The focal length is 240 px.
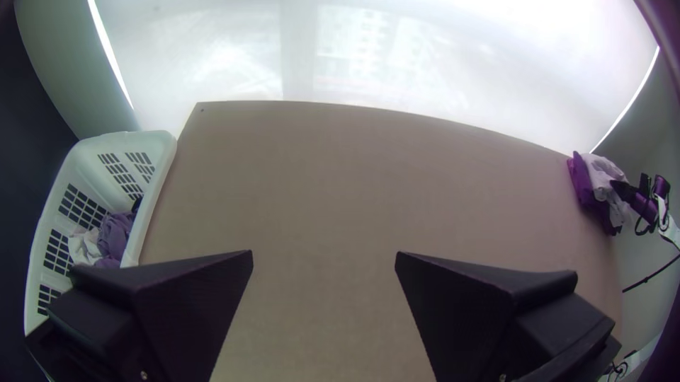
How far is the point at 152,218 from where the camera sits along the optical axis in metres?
0.294

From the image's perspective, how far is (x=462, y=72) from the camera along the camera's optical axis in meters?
0.541

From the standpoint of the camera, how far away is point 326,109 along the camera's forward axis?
42.0 centimetres

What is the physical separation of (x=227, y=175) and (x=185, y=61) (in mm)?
441

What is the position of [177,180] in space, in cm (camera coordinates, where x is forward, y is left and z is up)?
(32.9, 22.4, 2.3)

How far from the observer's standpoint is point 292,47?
0.520 metres

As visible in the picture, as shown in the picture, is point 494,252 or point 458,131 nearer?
point 494,252

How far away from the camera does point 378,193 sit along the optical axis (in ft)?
1.113

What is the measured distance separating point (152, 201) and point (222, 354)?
0.230m

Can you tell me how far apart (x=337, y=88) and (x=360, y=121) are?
0.873ft

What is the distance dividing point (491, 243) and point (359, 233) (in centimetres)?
21.7

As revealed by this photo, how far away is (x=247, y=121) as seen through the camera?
395 mm

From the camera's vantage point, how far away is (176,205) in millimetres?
309

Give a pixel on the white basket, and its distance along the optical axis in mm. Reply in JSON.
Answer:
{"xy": [164, 151], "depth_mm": 332}

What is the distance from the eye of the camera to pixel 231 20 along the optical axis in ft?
1.442

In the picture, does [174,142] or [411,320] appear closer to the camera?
[411,320]

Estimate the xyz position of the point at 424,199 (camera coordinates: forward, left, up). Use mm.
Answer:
(338, -150, -6)
